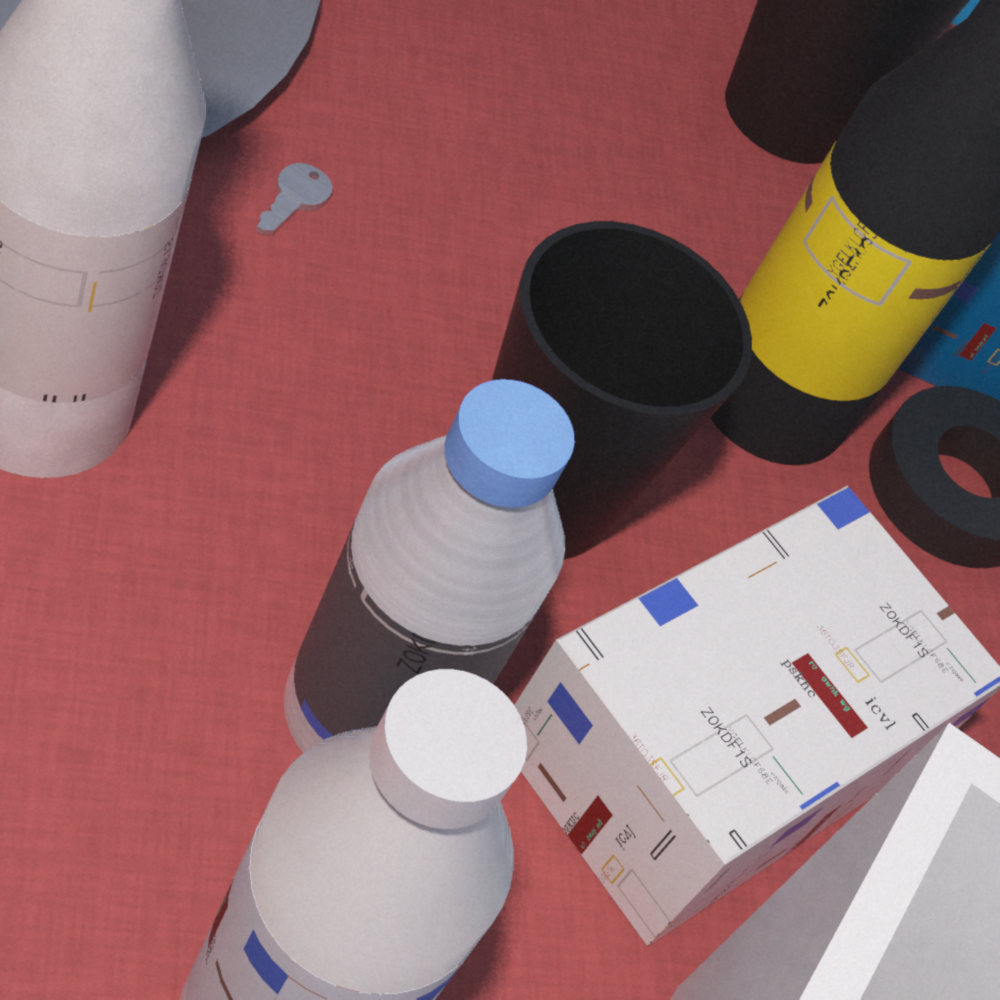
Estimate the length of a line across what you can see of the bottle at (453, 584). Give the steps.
True size ≈ 5.4 cm
Edge pixels: (347, 537), (532, 619)
Size in pixels = sqrt((532 - 347)^2 + (619 - 537)^2) = 202 px
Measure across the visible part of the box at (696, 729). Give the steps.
True size ≈ 13.8 cm
Edge pixels: (558, 821), (924, 578)
Size in pixels = sqrt((924 - 558)^2 + (821 - 578)^2) = 439 px
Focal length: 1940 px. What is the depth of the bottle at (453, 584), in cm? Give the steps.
Depth = focal length * true size / size in pixels = 1940 * 5.4 / 202 = 51.9 cm
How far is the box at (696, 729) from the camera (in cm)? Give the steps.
Depth = focal length * true size / size in pixels = 1940 * 13.8 / 439 = 61.0 cm
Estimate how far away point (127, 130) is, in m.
0.493
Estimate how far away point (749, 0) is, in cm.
85.0
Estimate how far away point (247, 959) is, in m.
0.450
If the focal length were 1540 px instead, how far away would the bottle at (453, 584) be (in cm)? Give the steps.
Depth = focal length * true size / size in pixels = 1540 * 5.4 / 202 = 41.2 cm
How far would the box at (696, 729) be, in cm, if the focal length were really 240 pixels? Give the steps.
Depth = focal length * true size / size in pixels = 240 * 13.8 / 439 = 7.5 cm
